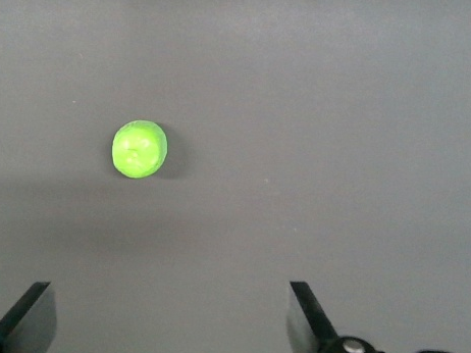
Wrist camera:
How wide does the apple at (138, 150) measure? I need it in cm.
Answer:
Around 7.3 centimetres, I'd say.
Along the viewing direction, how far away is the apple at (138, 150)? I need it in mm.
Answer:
Estimated at 491 millimetres.
